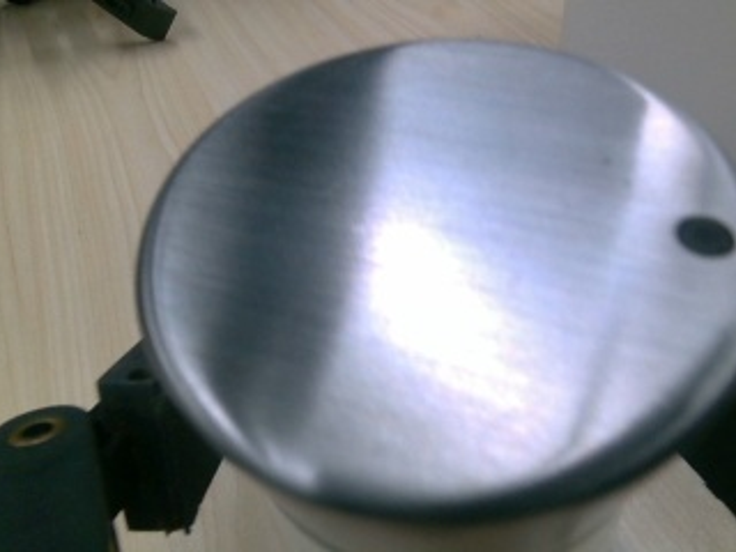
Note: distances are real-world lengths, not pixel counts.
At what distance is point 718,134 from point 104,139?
0.25 m

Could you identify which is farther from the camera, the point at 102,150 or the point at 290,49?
the point at 290,49

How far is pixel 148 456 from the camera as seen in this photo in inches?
3.22

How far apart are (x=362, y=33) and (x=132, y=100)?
124 mm

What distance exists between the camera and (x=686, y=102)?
0.16 m

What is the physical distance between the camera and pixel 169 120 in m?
0.24

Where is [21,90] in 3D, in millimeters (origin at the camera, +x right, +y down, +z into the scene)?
(-181, -97, 271)

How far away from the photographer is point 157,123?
0.24m

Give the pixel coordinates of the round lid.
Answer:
(449, 277)

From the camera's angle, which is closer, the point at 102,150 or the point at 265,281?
the point at 265,281

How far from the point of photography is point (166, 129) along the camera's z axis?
0.23m

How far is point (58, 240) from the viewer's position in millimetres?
198

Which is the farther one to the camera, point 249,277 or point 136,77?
point 136,77

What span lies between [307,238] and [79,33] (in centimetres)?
32.0

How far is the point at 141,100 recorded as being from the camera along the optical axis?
0.830 feet

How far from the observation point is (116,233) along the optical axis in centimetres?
19.7

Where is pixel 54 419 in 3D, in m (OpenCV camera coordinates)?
(-0.048, 0.022, 0.078)

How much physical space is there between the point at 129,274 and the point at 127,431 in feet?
0.37
